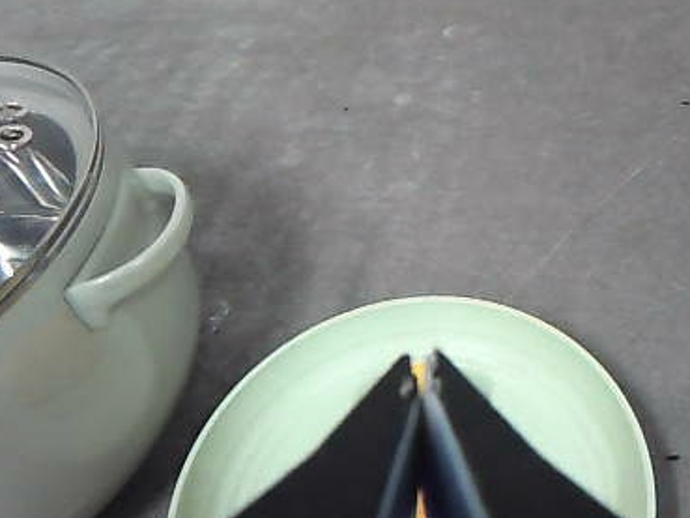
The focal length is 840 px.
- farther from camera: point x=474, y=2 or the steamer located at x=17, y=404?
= point x=474, y=2
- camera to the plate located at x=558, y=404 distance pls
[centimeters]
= 37.3
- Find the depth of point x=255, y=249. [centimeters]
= 50.5
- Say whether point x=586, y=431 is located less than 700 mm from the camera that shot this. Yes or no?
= yes
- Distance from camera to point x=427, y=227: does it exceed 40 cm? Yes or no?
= yes
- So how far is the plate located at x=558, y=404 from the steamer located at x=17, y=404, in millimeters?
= 220
